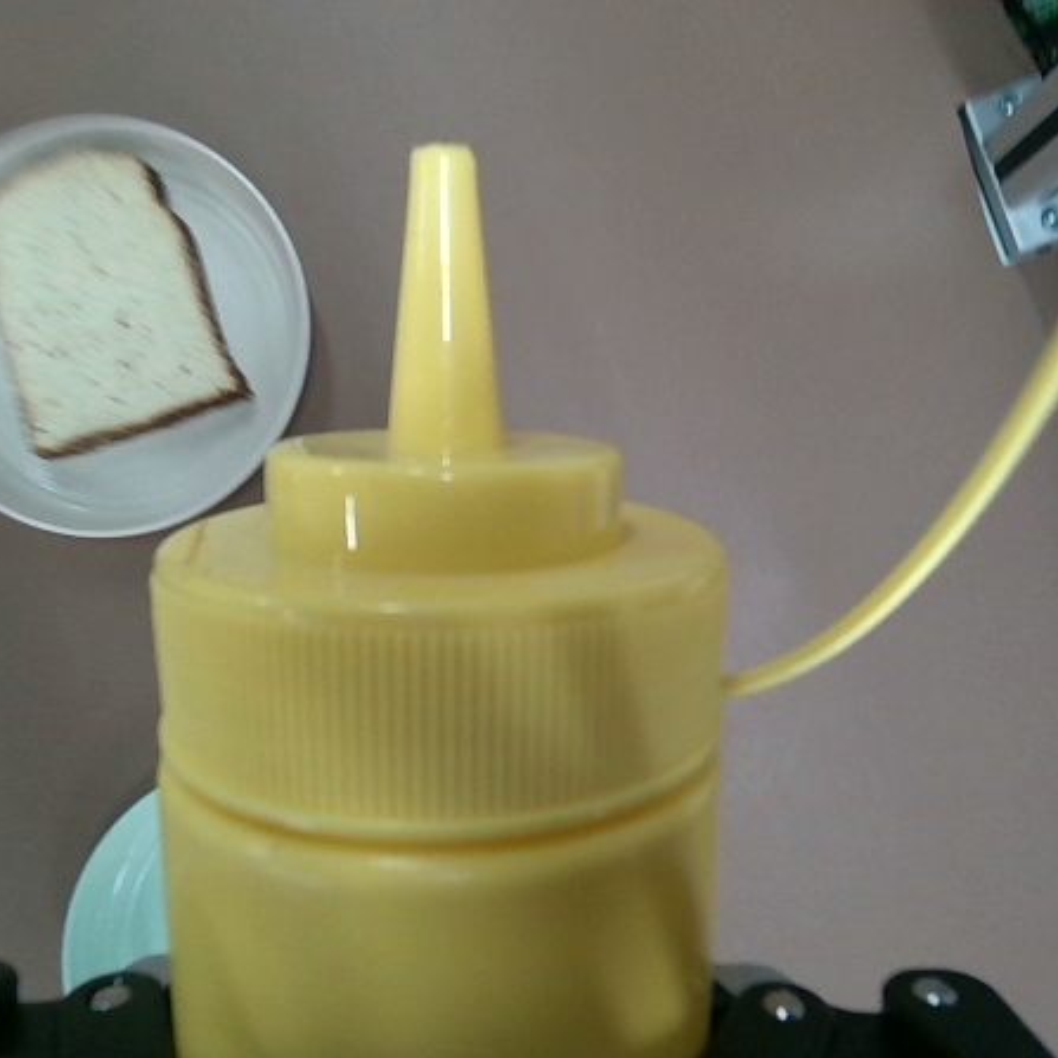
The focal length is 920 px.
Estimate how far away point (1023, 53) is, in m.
0.455
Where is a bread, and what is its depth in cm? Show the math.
Location: (117, 353)
Opposite edges: (50, 160), (145, 431)
Span in the image = sqrt((145 - 50)**2 + (431 - 160)**2) = 287 px
Real span ~ 13.7 cm
Depth = focal length * real span / span in the image = 920 * 13.7 / 287 = 43.9 cm
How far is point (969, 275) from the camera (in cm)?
45.7
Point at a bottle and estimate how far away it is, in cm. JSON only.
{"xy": [439, 661], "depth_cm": 7.1}
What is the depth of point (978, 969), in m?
0.458
